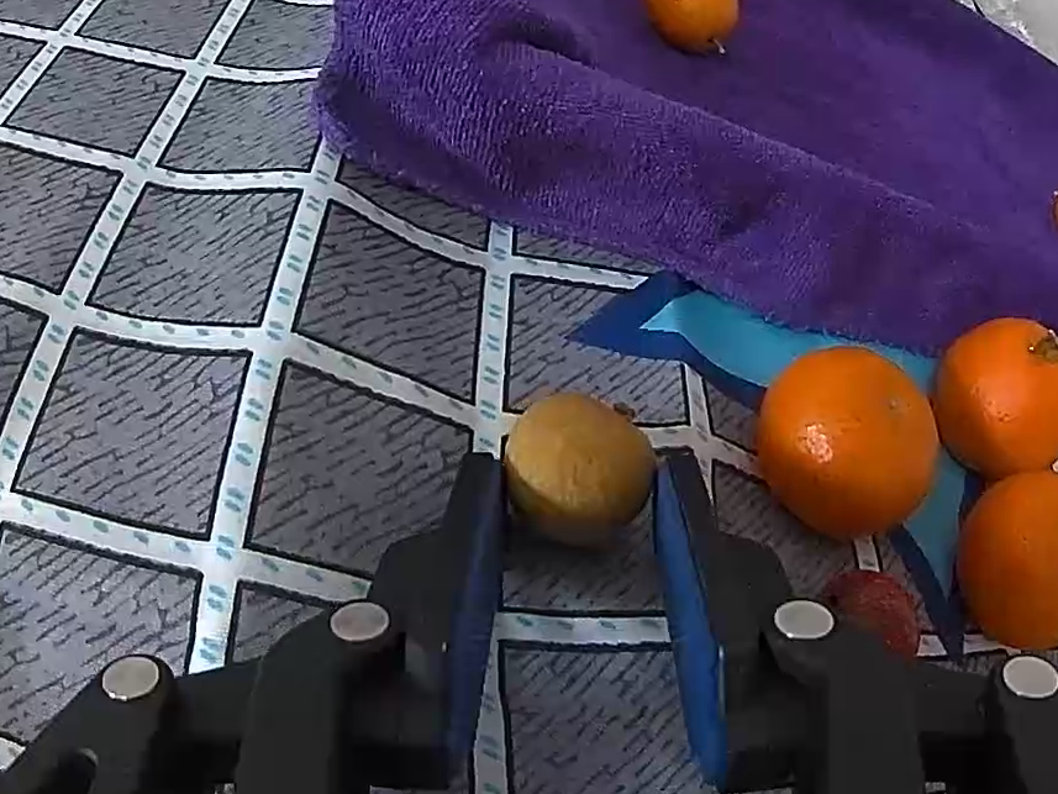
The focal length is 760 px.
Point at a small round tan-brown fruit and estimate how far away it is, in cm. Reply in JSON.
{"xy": [578, 461], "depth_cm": 11.6}
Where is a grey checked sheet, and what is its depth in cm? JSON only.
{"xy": [16, 355], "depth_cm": 10.7}
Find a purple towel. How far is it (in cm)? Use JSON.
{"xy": [873, 154], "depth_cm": 25.0}
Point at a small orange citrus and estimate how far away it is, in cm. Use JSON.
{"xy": [846, 438], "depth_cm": 13.4}
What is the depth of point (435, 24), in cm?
14.0
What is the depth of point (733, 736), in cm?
6.3
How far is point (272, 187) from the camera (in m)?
0.146
